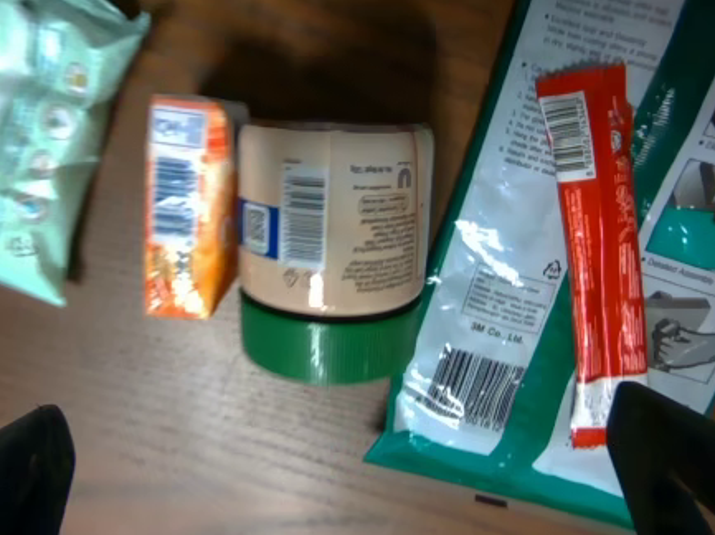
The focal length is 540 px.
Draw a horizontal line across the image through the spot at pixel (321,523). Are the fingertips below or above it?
above
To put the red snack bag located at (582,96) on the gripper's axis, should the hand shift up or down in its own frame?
up
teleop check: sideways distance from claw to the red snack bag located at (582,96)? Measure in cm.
right by 9.4 centimeters
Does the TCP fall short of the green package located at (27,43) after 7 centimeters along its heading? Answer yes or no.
yes
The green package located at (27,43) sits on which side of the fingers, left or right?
left
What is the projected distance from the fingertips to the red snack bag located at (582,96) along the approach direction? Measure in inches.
about 5.1 inches
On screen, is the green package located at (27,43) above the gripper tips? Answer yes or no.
yes
